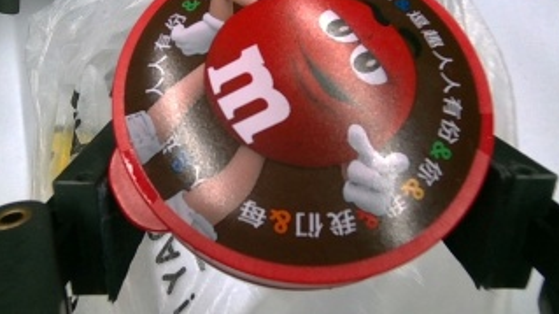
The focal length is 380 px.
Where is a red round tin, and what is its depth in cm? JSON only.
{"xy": [302, 104], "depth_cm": 7.0}
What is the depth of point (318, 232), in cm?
6.1
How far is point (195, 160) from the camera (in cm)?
6.5
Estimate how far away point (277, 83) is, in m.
0.07
